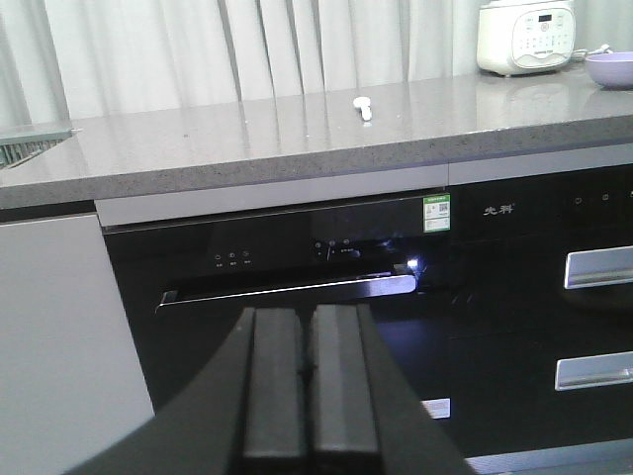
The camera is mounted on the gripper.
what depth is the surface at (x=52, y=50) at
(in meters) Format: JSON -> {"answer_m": 1.388}
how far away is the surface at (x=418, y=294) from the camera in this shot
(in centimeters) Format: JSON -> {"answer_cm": 90.4}
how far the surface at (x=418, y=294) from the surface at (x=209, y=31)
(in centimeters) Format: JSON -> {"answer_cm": 90.4}
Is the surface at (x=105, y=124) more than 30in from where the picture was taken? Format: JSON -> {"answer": true}
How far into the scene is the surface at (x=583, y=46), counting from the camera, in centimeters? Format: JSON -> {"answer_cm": 135.7}
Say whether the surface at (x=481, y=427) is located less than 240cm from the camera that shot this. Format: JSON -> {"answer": true}
